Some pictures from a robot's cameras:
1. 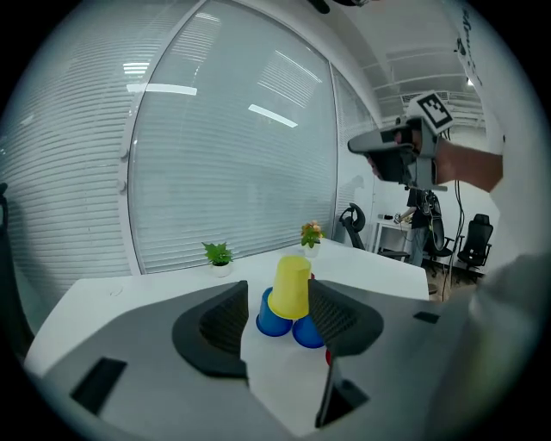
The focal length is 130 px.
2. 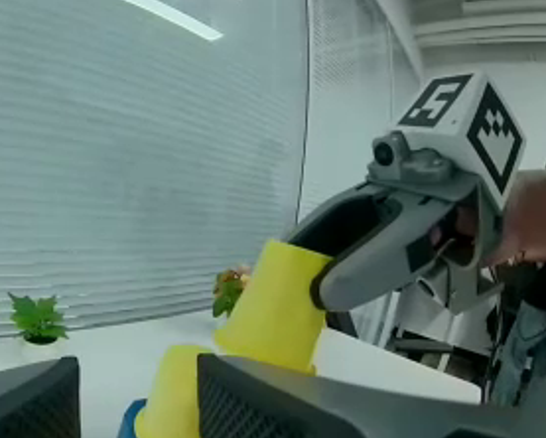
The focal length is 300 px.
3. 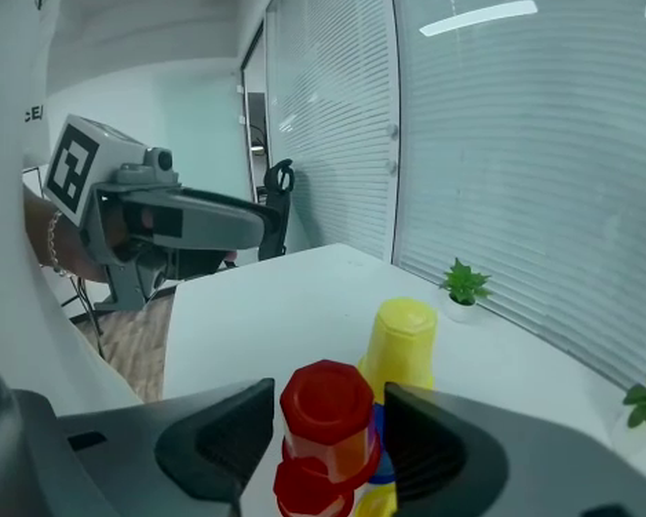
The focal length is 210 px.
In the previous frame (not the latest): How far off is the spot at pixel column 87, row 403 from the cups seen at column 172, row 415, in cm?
20.2 centimetres

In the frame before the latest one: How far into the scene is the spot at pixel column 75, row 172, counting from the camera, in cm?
41.9 centimetres

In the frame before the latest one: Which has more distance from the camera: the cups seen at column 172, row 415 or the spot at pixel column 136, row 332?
the spot at pixel column 136, row 332

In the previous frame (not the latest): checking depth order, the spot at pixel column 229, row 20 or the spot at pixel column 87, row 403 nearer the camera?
the spot at pixel column 87, row 403

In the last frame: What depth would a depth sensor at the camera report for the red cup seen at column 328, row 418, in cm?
6.4 centimetres

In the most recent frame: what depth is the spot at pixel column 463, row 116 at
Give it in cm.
35.3 centimetres

